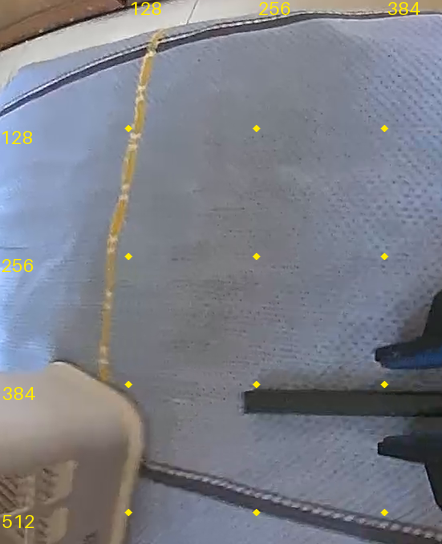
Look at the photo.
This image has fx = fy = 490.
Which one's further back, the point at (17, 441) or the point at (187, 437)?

The point at (187, 437).

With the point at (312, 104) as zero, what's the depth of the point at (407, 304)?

About -2.0 cm.

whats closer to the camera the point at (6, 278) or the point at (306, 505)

The point at (306, 505).

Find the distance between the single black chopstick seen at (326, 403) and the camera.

About 11.3 cm.

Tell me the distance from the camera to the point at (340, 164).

About 12.1 cm.

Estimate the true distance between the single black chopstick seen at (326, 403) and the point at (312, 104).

About 7.9 cm.

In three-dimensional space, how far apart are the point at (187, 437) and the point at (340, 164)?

About 8.6 cm.

